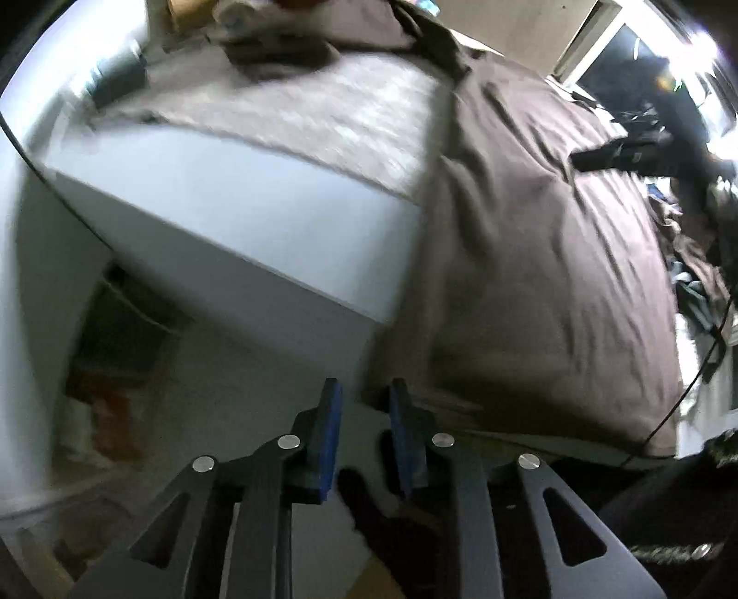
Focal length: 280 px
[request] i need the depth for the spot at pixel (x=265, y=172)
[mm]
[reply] 180 millimetres
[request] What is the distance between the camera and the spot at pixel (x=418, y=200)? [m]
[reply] 0.187 metres
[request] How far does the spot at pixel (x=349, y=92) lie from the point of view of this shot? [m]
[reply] 0.219 metres
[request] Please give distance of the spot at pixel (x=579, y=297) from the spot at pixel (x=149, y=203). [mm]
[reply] 339 millimetres
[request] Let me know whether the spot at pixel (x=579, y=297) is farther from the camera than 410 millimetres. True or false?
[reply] false
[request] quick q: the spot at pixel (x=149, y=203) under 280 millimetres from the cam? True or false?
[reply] true
